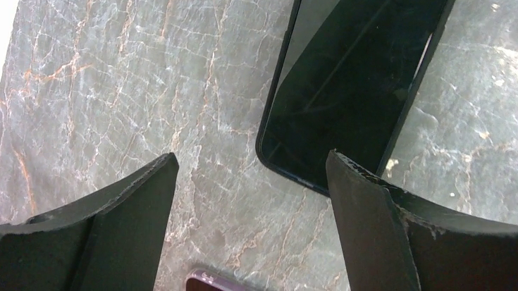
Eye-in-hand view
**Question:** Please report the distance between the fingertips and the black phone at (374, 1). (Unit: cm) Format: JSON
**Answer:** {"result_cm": 10.1}

